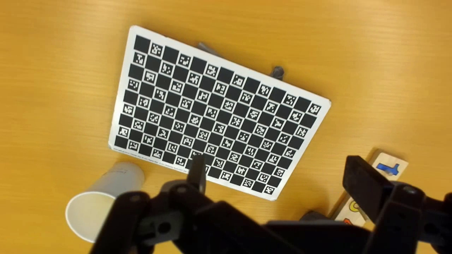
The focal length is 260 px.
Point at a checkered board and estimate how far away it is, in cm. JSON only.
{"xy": [200, 106], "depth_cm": 38.6}
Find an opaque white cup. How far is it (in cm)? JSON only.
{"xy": [88, 206], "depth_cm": 38.0}
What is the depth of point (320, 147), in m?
0.425
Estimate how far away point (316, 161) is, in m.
0.434
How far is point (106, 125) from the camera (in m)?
0.416
